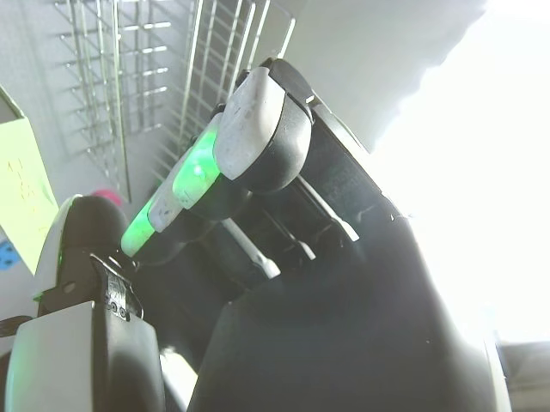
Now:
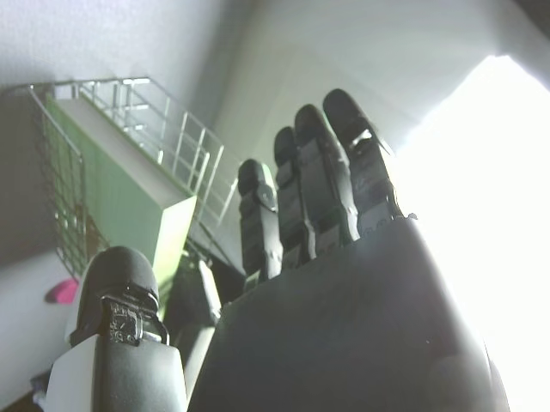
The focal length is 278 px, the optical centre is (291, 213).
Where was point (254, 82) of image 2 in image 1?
out of view
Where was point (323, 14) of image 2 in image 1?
out of view
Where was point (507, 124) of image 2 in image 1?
out of view
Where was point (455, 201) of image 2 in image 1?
[528, 91]
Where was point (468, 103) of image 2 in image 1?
out of view
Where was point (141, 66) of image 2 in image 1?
out of view
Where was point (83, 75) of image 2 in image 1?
out of view
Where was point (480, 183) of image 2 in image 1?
out of view
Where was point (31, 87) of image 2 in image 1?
out of view
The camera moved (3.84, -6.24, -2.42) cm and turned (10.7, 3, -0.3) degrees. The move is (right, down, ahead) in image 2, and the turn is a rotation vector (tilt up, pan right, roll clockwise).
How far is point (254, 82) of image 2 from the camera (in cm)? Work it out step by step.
Match in image 1: out of view, so can't triangulate
Estimated depth ~ 41.0 cm
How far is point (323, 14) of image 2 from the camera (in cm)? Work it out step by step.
Match in image 1: out of view, so can't triangulate
Estimated depth ~ 34.4 cm
